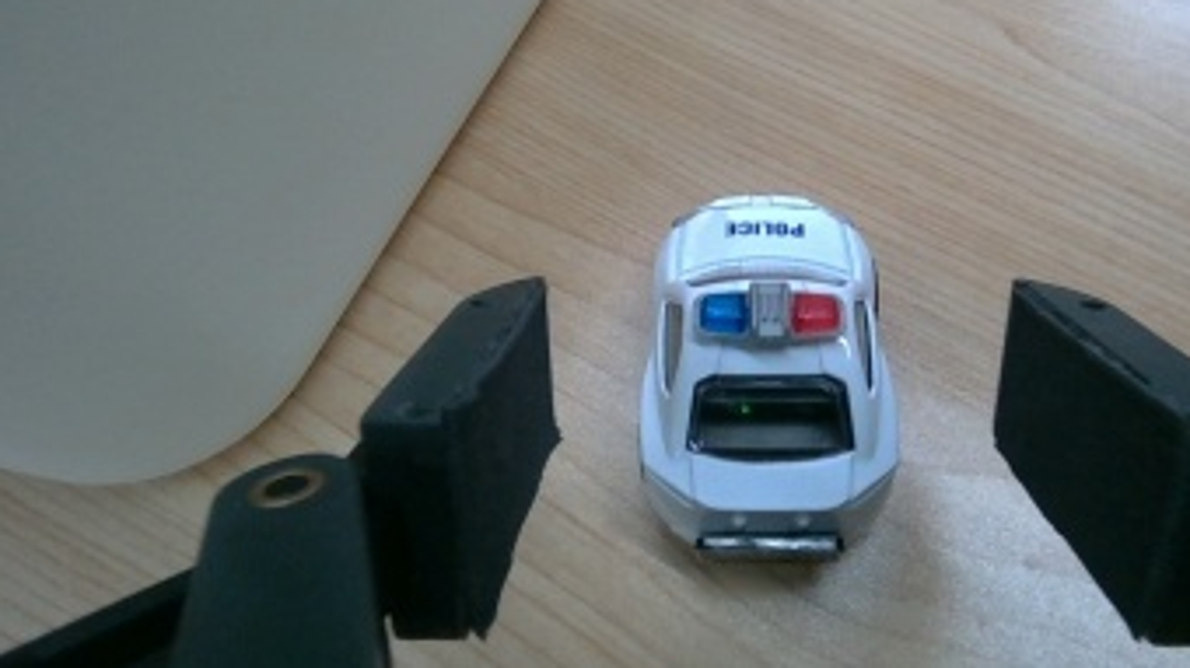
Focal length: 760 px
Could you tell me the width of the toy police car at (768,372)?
~39 mm
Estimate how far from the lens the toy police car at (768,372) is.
~116 mm
